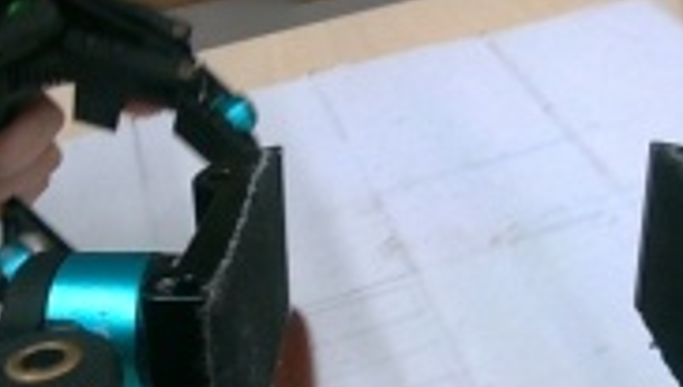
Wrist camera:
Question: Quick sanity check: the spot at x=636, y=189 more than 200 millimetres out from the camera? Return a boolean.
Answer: true

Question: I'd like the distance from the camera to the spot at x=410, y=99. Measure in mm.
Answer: Roughly 534 millimetres from the viewpoint.

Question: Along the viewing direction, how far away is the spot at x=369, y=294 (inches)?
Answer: I'd estimate 16.2 inches.

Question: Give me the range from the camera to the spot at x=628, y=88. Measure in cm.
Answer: About 51.7 centimetres from the camera.

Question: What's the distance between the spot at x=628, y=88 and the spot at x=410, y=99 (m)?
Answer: roughly 0.141 metres

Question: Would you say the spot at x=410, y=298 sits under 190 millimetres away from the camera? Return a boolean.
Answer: false

